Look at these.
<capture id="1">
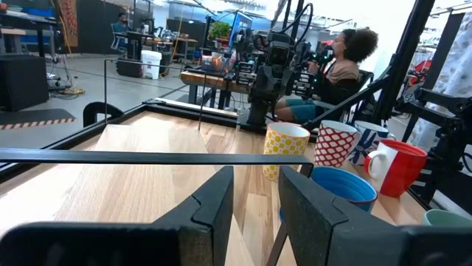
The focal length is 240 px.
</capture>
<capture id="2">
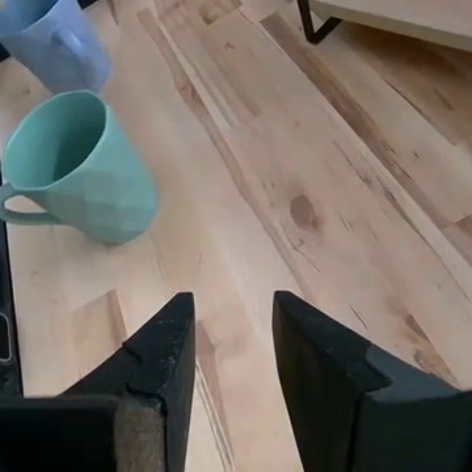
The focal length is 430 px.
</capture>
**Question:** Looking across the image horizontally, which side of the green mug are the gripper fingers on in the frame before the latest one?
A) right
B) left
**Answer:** B

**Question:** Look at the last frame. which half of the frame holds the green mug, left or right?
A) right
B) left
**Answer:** B

